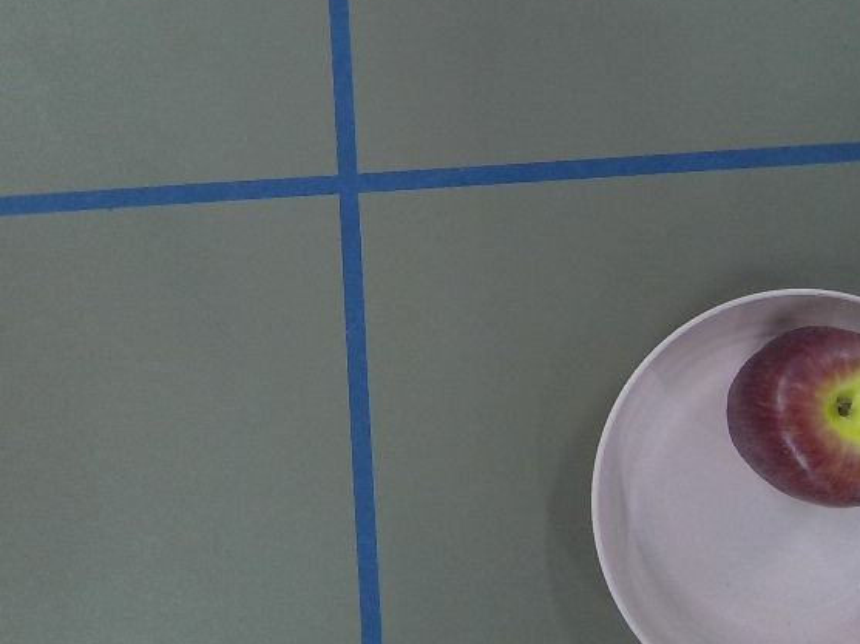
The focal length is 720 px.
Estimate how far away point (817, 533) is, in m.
0.355
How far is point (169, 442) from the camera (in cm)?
36.9
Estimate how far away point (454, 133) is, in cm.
37.5
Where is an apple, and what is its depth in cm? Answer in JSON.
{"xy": [828, 406], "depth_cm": 29.6}
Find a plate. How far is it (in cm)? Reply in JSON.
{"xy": [729, 572], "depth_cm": 35.3}
